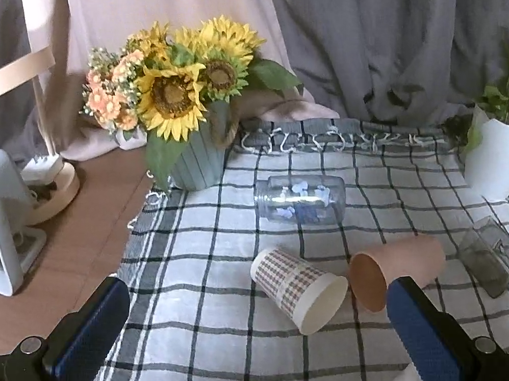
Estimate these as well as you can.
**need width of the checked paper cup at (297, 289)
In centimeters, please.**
Approximately 5.8 centimeters.

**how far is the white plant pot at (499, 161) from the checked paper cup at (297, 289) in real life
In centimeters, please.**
Estimated: 42.4 centimeters.

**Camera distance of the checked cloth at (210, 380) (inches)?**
I'd estimate 10.6 inches.

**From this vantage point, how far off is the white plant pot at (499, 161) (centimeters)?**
42.5 centimeters, roughly.

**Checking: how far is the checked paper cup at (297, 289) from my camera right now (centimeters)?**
Maybe 29.2 centimeters.

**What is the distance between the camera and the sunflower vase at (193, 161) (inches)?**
It's 19.3 inches away.

